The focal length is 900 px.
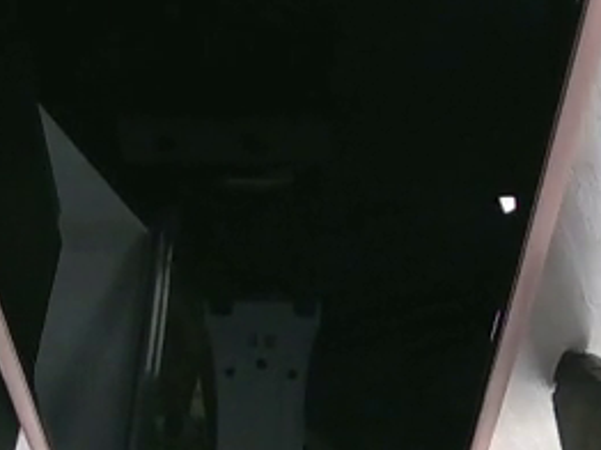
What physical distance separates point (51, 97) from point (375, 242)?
45 millimetres

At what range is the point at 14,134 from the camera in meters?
0.109

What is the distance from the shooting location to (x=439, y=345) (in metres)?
0.132

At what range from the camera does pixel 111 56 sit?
4.00 inches

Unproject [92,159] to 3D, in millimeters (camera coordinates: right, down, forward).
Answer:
(-26, -8, 112)

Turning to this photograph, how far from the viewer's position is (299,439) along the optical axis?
14.9 centimetres

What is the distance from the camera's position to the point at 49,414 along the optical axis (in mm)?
147

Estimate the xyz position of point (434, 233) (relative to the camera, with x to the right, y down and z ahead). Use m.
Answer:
(0.017, 0.001, 0.118)

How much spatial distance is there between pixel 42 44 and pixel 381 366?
0.224ft

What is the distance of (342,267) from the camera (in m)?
0.123

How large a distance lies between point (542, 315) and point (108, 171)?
0.222 feet

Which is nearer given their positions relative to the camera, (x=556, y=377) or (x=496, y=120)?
(x=496, y=120)

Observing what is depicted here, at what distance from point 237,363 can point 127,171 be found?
0.039 m

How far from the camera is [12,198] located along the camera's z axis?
0.116 meters

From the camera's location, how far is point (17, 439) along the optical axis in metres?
0.160

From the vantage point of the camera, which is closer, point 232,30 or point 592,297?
point 232,30

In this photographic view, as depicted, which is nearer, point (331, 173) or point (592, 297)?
point (331, 173)

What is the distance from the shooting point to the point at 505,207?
115 mm

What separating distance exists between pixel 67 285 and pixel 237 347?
26mm

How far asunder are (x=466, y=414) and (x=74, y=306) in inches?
2.51

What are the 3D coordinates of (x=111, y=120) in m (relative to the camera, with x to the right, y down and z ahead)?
(-0.022, -0.012, 0.108)
